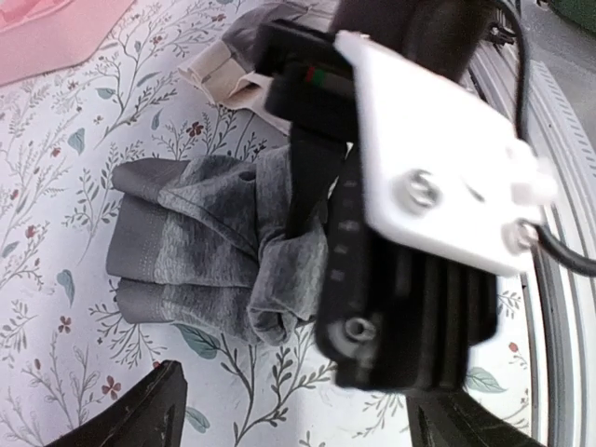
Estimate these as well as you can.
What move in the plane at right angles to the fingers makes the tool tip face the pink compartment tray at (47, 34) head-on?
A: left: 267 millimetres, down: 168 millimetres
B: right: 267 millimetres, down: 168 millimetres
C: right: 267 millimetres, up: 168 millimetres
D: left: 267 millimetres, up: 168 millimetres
D
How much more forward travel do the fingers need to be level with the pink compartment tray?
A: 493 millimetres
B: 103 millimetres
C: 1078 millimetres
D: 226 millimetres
D
